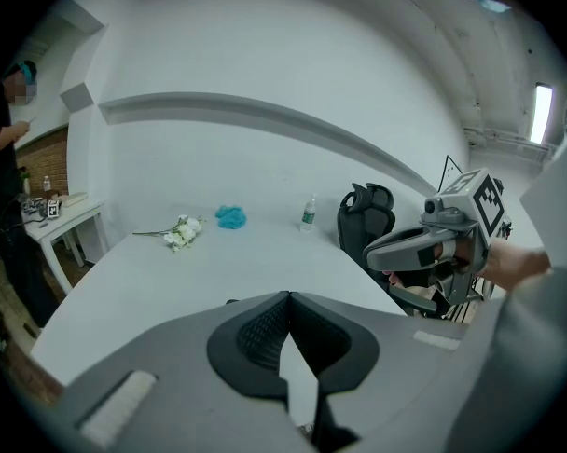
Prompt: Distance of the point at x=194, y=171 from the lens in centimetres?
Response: 86

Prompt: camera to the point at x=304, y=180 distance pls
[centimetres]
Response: 111

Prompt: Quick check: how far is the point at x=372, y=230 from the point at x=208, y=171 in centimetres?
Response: 131

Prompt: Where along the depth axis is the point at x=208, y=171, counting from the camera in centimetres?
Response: 89

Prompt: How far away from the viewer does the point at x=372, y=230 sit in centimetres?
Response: 101

